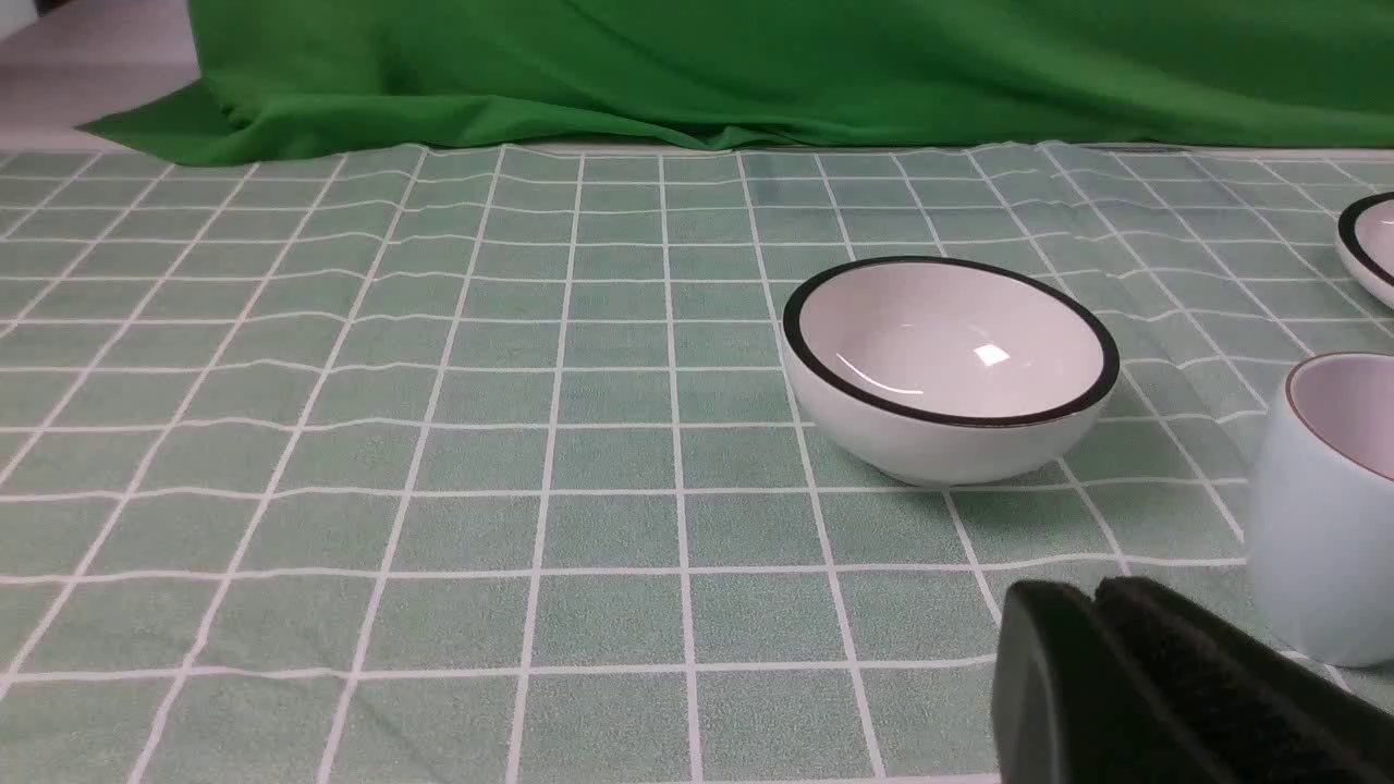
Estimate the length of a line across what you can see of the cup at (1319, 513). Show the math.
Physical size ~ 9.0 cm
Opposite edges: (1319, 355), (1319, 662)
Size in pixels = 662 - 355 = 307 px
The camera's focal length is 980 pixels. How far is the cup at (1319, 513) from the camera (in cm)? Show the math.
Depth = focal length * physical size / size in pixels = 980 * 9.0 / 307 = 28.7 cm
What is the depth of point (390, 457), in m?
0.356
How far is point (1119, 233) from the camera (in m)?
0.525
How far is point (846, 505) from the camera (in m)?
0.343
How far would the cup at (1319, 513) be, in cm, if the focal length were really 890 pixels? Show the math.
Depth = focal length * physical size / size in pixels = 890 * 9.0 / 307 = 26.1 cm
